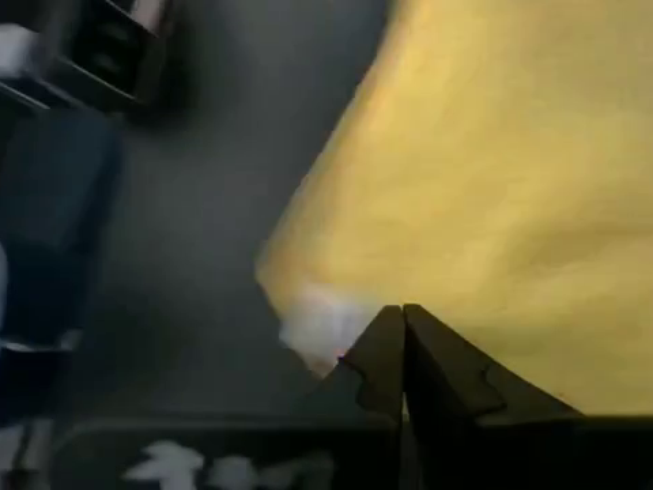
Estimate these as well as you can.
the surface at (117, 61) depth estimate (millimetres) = 231
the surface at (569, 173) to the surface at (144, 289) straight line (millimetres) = 173
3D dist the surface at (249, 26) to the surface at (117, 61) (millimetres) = 72
